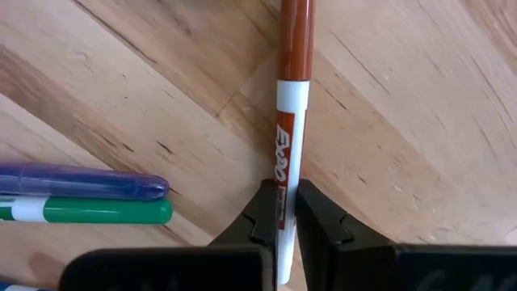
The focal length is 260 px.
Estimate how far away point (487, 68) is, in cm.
9.4
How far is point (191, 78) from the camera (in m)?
0.090
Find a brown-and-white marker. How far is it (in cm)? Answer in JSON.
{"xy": [302, 25], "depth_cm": 7.8}
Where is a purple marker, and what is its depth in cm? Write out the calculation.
Pixel: (29, 179)
Edge pixels: (83, 197), (84, 168)
Size in the image = √((84 − 83)² + (197 − 168)²) = 29 px
Real size ≈ 1.1 cm
Distance = focal length × real size ÷ size in the image = 260 × 1.1 ÷ 29 = 9.9 cm
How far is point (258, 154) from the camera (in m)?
0.100
